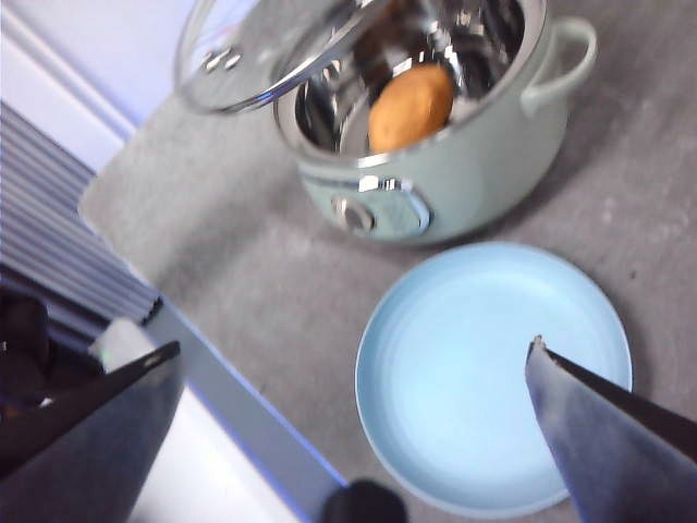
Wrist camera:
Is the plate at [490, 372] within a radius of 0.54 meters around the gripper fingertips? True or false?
True.
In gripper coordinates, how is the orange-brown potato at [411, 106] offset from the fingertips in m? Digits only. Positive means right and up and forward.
[0.046, 0.043, 0.319]
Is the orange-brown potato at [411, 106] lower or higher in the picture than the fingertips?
Higher.
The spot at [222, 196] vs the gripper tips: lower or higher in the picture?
Higher.
